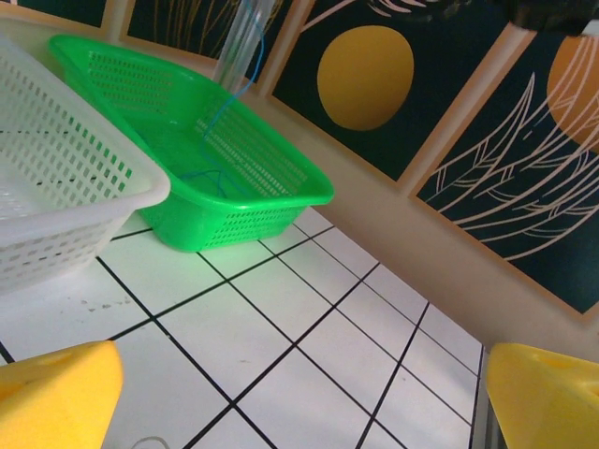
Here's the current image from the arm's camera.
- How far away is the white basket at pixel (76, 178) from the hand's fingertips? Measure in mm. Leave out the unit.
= 326
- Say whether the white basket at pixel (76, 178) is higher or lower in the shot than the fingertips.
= higher
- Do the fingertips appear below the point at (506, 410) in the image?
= no
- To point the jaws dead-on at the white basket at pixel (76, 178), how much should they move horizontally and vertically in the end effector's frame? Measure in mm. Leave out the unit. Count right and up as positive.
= [-205, -37]
